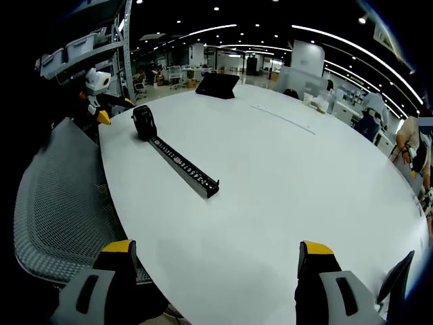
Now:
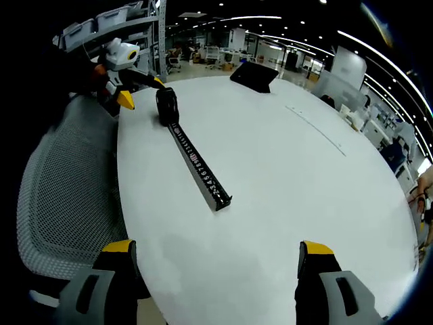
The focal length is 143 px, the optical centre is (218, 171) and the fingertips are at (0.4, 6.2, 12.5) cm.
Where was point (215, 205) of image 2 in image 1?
[206, 193]
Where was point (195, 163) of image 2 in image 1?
[179, 164]
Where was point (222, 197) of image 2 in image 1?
[210, 184]
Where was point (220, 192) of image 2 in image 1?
[208, 181]
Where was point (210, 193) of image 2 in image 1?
[199, 183]
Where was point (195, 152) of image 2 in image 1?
[177, 155]
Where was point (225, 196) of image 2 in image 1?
[213, 183]
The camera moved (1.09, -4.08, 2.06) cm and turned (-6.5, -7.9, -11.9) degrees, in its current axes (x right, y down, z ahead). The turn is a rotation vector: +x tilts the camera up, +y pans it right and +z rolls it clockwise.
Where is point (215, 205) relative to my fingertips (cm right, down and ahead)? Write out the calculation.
Match in image 1: (206, 193)
Lens distortion: small
With the camera's turn undone = (206, 193) rotated by (6.5, 7.9, 11.9) degrees = (223, 176)
Disparity in y = 176 - 205 = -29 px
Pixels from centre = 176 - 171 = 5 px
Depth = (focal length * move down - pixels from centre * move ahead) / disparity = (143 * (-4.08) - 5 * 2.06) / (-29) = (-583.44 - 10.3) / (-29) = -593.74 / (-29) = 20.5 cm
Right of the camera = (x - centre x) * depth / focal length = (215 - 218) * 20.5 / 143 = -0.4 cm
Down from the camera = (y - centre y) * depth / focal length = (205 - 171) * 20.5 / 143 = 4.9 cm
From the fingertips = (right, down, depth) - fingertips = (-0.4, 4.9, 20.5) - (0.4, 6.2, 12.5) = (-0.8, -1.3, 8.0) cm
Would closing now pinch that exact spot? no
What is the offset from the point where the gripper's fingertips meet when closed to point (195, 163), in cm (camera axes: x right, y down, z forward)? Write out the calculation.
Match in image 1: (179, 164)
Lens distortion: small
With the camera's turn undone = (179, 164) rotated by (6.5, 7.9, 11.9) degrees = (203, 142)
Disparity in y = 142 - 163 = -21 px
Pixels from centre = 142 - 171 = -29 px
Depth = (focal length * move down - pixels from centre * move ahead) / disparity = (143 * (-4.08) - (-29) * 2.06) / (-21) = (-583.44 - (-59.74)) / (-21) = -523.7 / (-21) = 24.9 cm
Right of the camera = (x - centre x) * depth / focal length = (195 - 218) * 24.9 / 143 = -4.0 cm
Down from the camera = (y - centre y) * depth / focal length = (163 - 171) * 24.9 / 143 = -1.4 cm
From the fingertips = (right, down, depth) - fingertips = (-4.0, -1.4, 24.9) - (0.4, 6.2, 12.5) = (-4.4, -7.6, 12.4) cm
Would closing now pinch that exact spot? no
